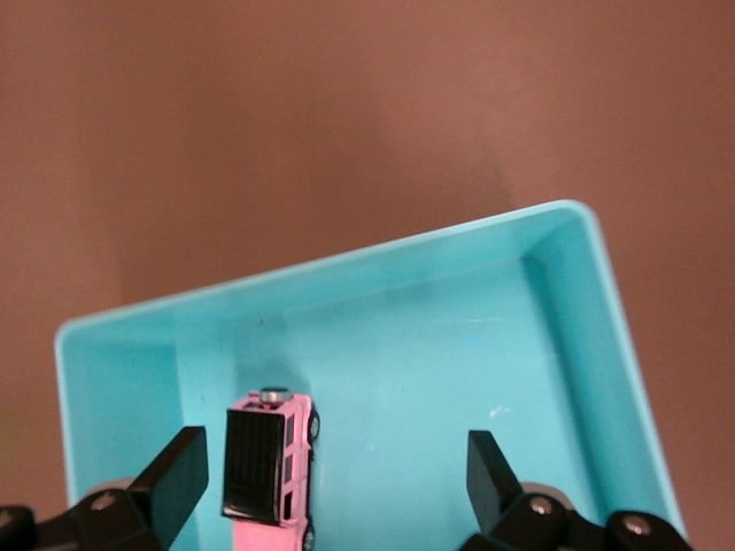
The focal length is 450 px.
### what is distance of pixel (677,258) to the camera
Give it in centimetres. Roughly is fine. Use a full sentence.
Relative to the camera, pixel (677,258) sits at a depth of 29 centimetres.

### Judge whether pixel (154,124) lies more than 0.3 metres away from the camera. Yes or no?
yes

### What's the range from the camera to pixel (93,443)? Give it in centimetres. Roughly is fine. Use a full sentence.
The depth of pixel (93,443) is 28 centimetres.

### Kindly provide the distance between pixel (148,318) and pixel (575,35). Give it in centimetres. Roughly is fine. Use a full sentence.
Going straight from pixel (148,318) to pixel (575,35) covers 36 centimetres.

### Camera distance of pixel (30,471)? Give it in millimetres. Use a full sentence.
From the viewpoint of this photo, pixel (30,471) is 386 millimetres away.

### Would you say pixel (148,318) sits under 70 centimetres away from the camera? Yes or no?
yes

